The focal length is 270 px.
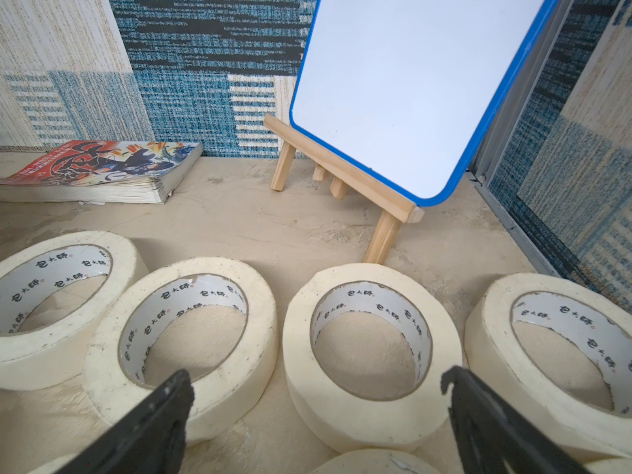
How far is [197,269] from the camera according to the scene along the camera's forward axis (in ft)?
0.711

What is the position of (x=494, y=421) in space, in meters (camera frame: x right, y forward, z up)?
(0.048, 0.071, -0.046)

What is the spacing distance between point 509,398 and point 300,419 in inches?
5.17

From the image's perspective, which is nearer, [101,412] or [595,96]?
[101,412]

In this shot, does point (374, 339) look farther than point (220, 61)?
No

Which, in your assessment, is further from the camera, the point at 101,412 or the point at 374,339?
the point at 374,339

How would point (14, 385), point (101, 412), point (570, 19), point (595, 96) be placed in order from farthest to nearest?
point (570, 19)
point (595, 96)
point (14, 385)
point (101, 412)

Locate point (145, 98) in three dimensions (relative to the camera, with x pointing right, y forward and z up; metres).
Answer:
(-0.270, 0.428, 0.206)

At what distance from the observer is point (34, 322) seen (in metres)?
0.223

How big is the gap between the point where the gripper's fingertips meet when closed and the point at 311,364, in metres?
0.071

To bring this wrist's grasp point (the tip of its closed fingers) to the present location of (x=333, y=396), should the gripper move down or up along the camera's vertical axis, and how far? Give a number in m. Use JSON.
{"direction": "down", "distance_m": 0.034}

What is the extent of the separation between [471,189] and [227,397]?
0.381m

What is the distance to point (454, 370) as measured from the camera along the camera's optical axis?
0.307ft

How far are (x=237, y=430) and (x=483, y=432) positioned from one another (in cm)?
14.9

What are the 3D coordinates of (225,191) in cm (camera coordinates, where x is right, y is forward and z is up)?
(-12.2, 36.4, 5.7)

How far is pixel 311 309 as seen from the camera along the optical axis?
0.622 ft

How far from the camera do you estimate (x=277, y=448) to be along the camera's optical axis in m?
0.164

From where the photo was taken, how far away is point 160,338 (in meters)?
0.214

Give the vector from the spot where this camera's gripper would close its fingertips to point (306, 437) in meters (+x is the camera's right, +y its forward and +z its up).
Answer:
(-0.008, 0.072, -0.067)

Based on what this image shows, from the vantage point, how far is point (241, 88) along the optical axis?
416 millimetres

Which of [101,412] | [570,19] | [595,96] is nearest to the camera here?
[101,412]

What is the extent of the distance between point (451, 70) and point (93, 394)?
0.938 ft

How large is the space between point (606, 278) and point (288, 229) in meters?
0.340

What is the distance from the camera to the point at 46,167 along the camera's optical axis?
37.0 cm

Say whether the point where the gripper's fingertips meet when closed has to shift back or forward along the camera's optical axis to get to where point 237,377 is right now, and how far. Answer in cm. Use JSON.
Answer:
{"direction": "forward", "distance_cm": 6.2}

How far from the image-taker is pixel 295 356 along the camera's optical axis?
16.6 centimetres

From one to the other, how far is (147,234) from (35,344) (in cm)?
14.3
